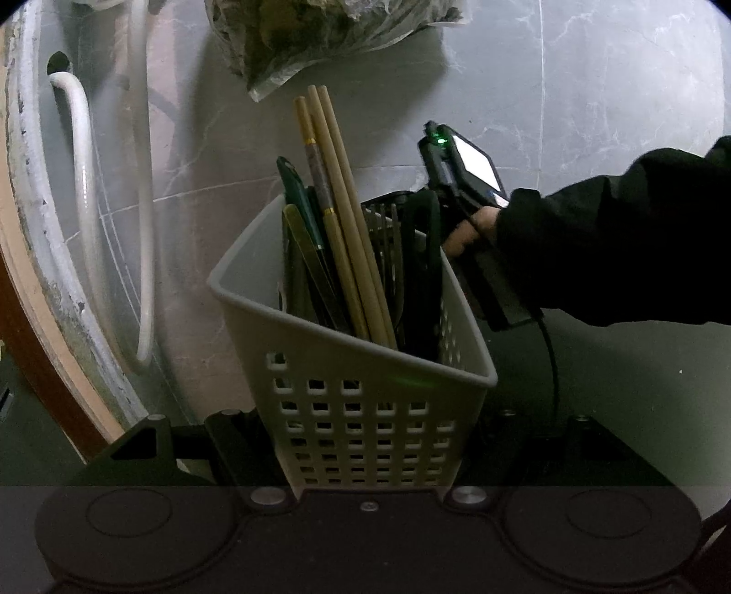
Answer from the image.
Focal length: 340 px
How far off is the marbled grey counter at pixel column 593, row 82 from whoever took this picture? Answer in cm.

34.0 centimetres

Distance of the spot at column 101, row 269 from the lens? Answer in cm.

20.1 centimetres

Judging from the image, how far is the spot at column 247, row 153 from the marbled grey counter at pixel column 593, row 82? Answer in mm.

503 millimetres

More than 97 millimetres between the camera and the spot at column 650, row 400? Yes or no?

yes

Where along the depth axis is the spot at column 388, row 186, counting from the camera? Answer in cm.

40.2 centimetres

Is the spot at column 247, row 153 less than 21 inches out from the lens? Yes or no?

yes

